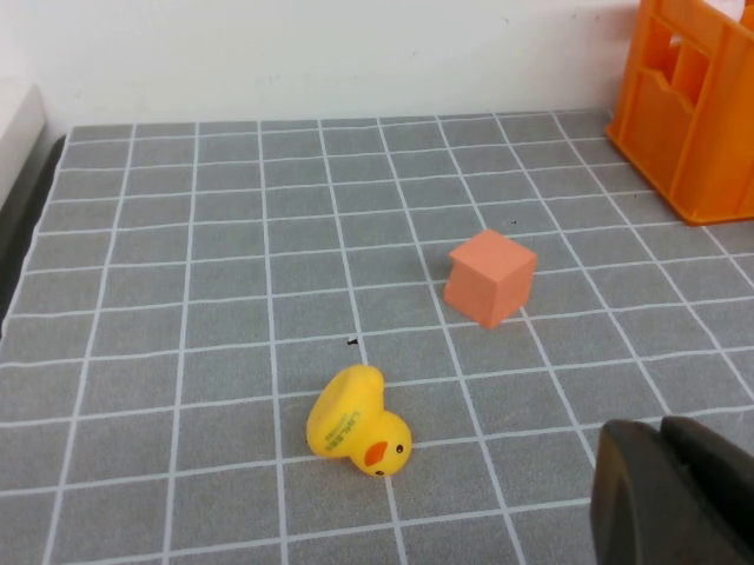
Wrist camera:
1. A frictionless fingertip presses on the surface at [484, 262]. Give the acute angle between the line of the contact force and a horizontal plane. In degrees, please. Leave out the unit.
88
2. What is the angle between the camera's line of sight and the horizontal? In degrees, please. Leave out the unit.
39
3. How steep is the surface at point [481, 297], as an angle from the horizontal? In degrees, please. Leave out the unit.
89
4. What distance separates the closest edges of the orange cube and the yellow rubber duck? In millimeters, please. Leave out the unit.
97
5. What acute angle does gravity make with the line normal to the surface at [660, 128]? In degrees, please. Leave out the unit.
87
